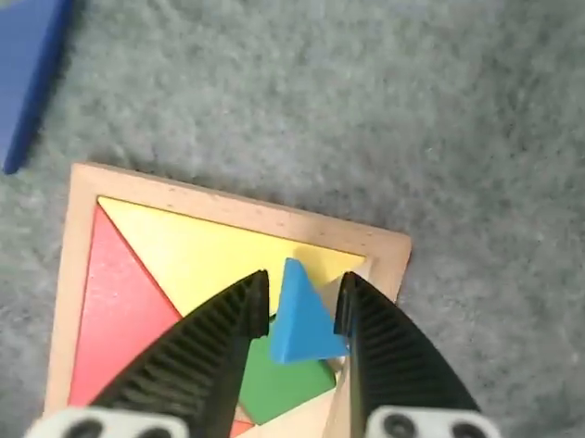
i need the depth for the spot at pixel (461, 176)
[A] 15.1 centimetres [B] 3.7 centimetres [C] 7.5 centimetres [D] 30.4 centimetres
A

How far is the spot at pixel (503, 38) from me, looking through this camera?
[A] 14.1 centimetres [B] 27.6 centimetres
A

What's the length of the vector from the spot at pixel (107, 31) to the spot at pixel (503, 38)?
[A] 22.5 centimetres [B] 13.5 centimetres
B

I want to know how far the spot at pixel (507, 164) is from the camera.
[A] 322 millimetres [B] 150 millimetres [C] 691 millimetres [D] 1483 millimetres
B

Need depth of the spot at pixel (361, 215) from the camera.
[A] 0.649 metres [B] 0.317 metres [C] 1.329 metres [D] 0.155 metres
D

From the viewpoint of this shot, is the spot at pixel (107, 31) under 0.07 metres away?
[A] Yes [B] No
B

